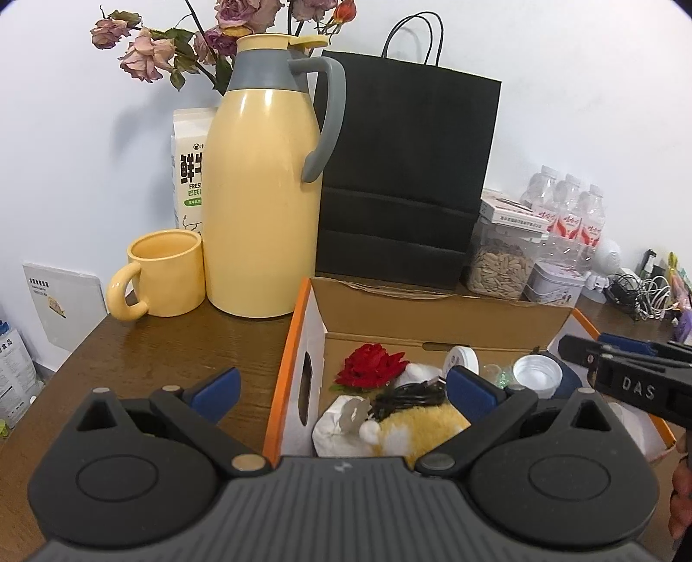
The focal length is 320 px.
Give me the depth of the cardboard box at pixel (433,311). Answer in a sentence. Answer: In this image, the depth of the cardboard box at pixel (433,311) is roughly 32.6 centimeters.
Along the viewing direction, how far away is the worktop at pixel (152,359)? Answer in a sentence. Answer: From the lens, the worktop at pixel (152,359) is about 27.6 centimeters away.
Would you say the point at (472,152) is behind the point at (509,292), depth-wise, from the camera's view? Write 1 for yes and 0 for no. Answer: 0
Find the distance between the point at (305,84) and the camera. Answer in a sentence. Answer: Looking through the camera, the point at (305,84) is about 28.4 centimeters away.
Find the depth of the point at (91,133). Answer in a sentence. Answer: The distance from the camera to the point at (91,133) comes out to 48.6 centimeters.
